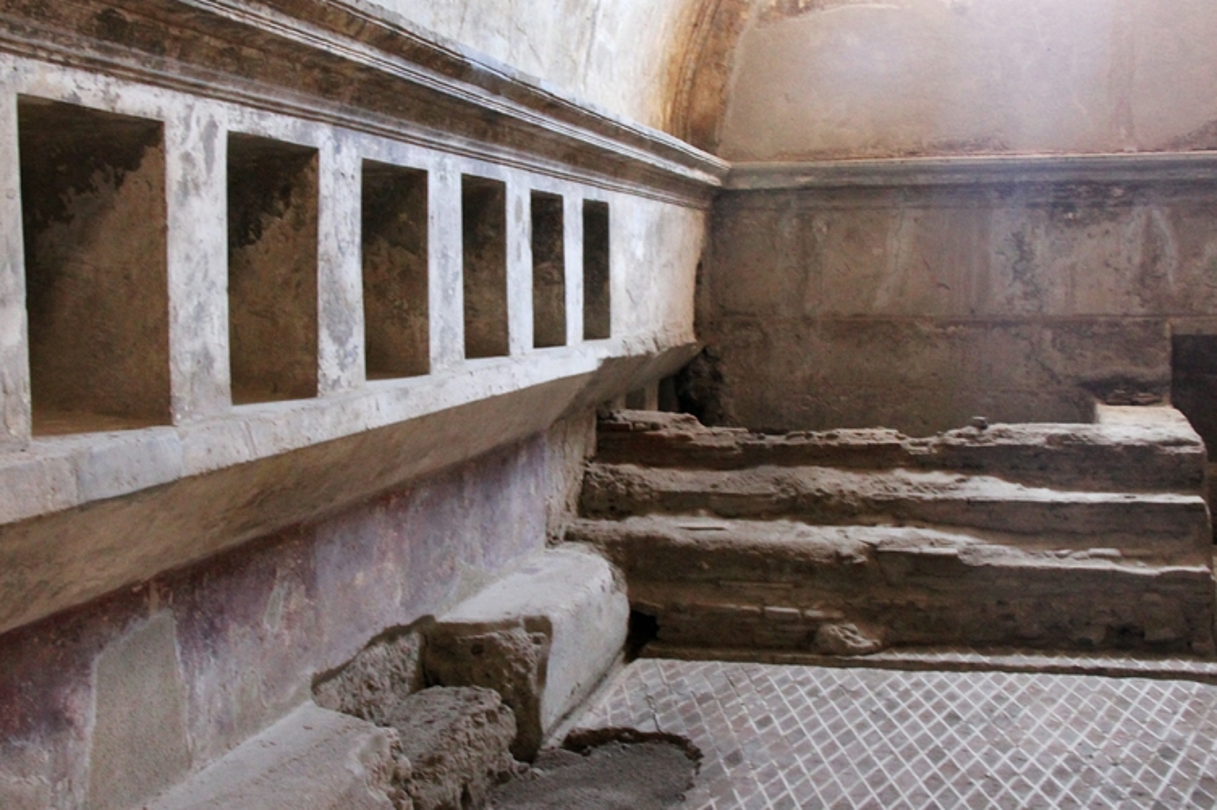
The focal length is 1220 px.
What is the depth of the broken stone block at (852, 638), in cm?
487.5
